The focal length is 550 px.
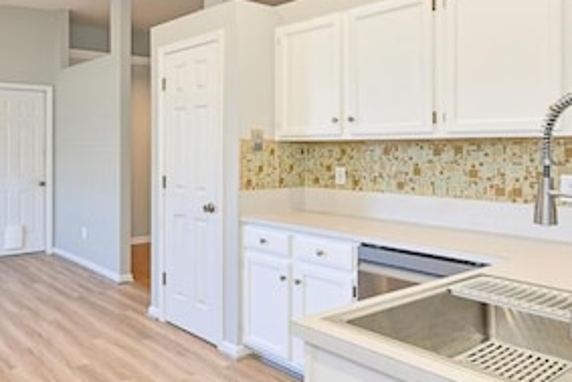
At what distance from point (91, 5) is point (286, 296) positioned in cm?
400

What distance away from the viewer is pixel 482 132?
2720mm

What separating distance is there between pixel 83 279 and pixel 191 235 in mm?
1793

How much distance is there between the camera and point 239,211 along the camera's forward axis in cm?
337

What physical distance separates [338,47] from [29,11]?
4.01m

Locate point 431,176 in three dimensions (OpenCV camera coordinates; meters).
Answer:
(0.74, -0.09, 3.24)

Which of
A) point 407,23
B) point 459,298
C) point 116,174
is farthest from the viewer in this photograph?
point 116,174

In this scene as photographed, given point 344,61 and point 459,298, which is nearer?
point 459,298

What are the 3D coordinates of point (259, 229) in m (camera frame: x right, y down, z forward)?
(-0.18, 0.21, 3.26)

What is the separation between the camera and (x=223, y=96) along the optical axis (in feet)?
10.9

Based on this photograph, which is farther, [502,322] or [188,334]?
[188,334]

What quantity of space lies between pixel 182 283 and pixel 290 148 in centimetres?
117

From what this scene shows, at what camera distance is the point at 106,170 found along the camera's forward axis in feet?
16.5

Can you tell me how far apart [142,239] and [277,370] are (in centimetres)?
422

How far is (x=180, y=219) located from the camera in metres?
3.74

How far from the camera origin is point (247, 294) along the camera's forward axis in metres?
3.34

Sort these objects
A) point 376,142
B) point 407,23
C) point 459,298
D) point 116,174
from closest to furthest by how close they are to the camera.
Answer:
point 459,298
point 407,23
point 376,142
point 116,174

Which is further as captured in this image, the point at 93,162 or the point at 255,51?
the point at 93,162

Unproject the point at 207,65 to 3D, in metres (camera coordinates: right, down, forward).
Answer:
(-0.52, -0.80, 3.43)

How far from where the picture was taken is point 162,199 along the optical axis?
3.88 m

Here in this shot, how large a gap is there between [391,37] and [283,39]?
71 cm

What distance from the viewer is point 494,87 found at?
2.67m

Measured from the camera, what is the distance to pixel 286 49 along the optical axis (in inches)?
134
